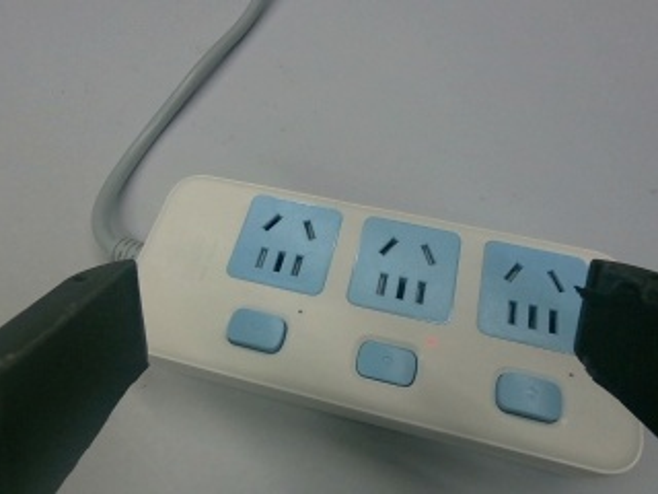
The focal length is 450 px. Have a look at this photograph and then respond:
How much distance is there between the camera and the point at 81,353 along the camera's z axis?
7.0 cm

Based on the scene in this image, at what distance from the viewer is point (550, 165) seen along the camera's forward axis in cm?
20.6

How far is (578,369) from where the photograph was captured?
13.5 cm

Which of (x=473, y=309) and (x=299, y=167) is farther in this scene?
(x=299, y=167)

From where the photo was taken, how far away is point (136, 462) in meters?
0.15

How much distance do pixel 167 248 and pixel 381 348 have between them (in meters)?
0.08

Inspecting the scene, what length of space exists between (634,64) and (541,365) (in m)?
0.19

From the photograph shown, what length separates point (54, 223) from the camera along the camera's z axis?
198 millimetres

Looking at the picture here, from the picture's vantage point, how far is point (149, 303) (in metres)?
0.15

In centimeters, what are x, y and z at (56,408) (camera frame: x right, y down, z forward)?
(-4.1, 2.4, 6.5)

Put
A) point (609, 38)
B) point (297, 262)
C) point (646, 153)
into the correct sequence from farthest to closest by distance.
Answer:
point (609, 38) → point (646, 153) → point (297, 262)

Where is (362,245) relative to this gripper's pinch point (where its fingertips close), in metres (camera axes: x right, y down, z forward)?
(0.005, -0.007, 0.043)

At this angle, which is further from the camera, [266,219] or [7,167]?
[7,167]

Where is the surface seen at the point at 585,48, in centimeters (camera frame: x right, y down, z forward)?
(13.8, -10.7, 24.2)

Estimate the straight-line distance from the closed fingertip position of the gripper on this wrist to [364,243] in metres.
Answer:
0.04

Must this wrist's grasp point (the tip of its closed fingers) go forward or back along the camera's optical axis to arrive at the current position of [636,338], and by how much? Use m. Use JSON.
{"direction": "back", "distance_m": 0.034}

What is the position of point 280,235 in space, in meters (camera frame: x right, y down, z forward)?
(-0.017, -0.004, 0.158)

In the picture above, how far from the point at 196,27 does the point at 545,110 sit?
19.8 cm

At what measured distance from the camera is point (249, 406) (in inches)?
6.31

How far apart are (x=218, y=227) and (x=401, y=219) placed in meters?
0.07

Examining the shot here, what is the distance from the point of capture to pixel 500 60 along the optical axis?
23.9cm

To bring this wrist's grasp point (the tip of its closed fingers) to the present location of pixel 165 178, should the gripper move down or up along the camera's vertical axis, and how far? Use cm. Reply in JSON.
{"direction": "up", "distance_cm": 3.9}

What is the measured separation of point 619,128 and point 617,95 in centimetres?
2.3

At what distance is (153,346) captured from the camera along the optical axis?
14.2 centimetres

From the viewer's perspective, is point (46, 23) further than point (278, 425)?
Yes

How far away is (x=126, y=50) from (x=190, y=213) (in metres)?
0.15

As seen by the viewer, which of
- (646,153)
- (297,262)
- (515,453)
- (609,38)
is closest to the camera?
(515,453)
